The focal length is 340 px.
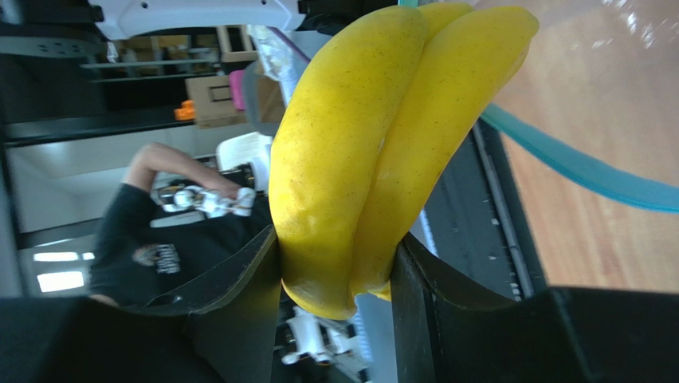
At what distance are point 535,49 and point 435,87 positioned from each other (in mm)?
257

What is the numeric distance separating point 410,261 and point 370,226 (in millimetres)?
24

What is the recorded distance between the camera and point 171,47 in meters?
3.22

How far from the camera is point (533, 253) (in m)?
0.35

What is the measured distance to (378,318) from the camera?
27.88 inches

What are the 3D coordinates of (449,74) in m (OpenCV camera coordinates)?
(0.037, -0.037, 0.110)

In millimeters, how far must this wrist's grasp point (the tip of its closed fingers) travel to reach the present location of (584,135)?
252

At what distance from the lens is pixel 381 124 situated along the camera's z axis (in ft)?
0.35

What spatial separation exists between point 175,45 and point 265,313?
3.74m

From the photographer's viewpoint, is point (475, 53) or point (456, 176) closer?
point (475, 53)

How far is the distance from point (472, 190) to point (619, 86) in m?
0.17

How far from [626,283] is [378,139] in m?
0.29

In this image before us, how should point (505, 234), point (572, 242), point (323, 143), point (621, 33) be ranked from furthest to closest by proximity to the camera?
point (505, 234)
point (572, 242)
point (621, 33)
point (323, 143)

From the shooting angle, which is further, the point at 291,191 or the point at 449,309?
the point at 291,191

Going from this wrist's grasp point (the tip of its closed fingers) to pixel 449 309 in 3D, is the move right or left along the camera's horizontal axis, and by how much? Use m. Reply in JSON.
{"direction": "right", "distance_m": 0.021}

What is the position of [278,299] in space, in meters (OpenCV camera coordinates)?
(-0.021, 0.041, 0.126)

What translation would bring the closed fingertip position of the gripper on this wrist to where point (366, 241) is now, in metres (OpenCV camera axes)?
(0.012, 0.001, -0.028)

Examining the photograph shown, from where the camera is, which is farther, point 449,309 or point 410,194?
point 410,194

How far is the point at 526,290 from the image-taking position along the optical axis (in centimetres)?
36.3

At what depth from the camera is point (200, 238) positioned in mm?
966

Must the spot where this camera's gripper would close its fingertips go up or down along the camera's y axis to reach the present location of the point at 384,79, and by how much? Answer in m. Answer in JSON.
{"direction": "up", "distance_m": 0.052}

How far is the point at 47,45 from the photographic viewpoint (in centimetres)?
29.6

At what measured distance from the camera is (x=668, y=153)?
0.23 meters

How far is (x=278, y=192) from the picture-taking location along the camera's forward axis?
11.9 centimetres

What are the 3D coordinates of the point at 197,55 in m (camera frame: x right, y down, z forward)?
(-1.361, -1.315, 3.361)

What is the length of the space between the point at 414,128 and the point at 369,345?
774 mm

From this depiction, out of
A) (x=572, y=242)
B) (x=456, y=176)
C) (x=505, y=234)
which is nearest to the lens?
(x=572, y=242)
